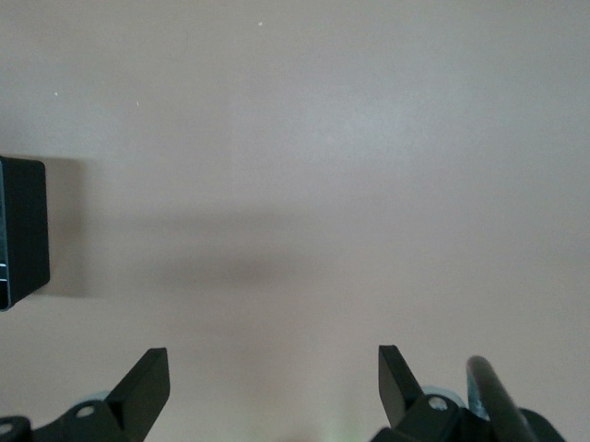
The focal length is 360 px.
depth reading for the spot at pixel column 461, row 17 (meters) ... 0.565
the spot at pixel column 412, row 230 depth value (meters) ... 0.625
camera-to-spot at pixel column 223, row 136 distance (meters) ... 0.606
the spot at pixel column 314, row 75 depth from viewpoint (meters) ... 0.586
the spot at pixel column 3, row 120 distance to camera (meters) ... 0.610
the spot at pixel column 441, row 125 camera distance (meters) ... 0.594
